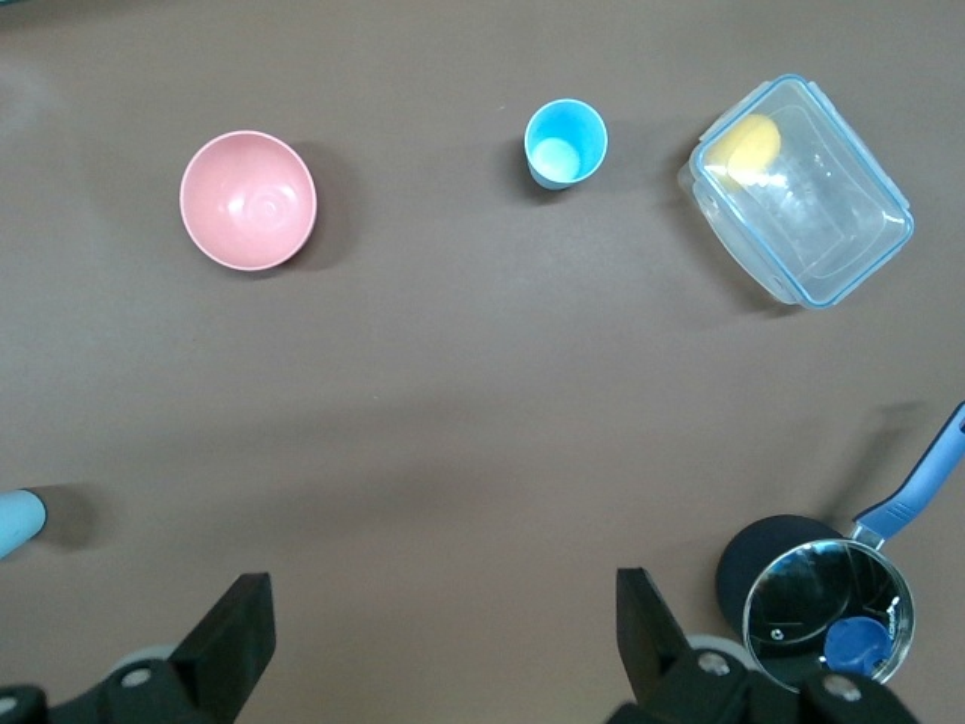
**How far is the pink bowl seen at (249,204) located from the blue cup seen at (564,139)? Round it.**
Approximately 13 inches.

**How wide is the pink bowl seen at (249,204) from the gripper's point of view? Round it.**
Best guess: 5 inches.

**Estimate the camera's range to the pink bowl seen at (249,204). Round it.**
24 inches.

